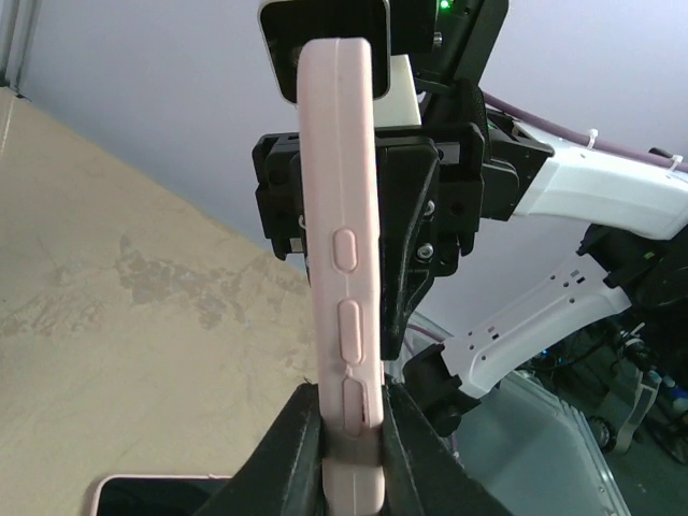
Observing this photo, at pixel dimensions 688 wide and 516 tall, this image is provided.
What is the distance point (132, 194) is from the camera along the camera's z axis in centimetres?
62.7

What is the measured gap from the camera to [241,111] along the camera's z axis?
0.683m

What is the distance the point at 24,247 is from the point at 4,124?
0.245 m

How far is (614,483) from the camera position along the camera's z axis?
0.822 metres

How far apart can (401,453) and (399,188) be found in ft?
0.350

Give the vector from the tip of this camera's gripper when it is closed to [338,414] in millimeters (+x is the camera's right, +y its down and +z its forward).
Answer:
(-3, -6, -21)

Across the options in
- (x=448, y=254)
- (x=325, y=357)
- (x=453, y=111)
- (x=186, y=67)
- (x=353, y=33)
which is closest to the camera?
(x=325, y=357)

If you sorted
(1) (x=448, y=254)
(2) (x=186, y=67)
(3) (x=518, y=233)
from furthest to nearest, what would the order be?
1. (3) (x=518, y=233)
2. (2) (x=186, y=67)
3. (1) (x=448, y=254)

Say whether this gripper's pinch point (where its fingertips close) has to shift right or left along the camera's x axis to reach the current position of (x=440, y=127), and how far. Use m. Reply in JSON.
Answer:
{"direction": "right", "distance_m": 0.039}

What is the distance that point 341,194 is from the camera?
6.6 cm

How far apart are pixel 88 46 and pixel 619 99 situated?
2.706 ft

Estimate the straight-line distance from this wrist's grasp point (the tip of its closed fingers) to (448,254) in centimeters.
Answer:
11.7

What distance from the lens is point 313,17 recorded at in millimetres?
137

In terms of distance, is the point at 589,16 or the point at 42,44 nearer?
the point at 589,16

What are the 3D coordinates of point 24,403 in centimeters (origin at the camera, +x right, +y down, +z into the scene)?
(-27.1, 12.2, 35.1)

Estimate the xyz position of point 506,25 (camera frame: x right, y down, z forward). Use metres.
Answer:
(0.230, -0.333, 0.592)

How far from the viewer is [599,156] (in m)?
0.318

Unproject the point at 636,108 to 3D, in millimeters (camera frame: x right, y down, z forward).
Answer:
(442, -230, 630)

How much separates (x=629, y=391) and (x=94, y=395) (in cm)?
187.7

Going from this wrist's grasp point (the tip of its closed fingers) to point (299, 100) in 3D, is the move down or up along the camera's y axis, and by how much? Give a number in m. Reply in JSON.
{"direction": "up", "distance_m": 0.058}

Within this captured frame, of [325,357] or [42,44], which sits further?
[42,44]

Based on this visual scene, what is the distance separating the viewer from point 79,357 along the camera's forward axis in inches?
15.93

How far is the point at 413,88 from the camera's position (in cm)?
16.6

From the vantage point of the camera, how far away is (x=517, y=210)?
299mm

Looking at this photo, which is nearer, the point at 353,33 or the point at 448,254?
the point at 353,33

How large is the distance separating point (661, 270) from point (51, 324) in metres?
0.582

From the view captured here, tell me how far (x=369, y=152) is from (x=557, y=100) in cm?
69.1
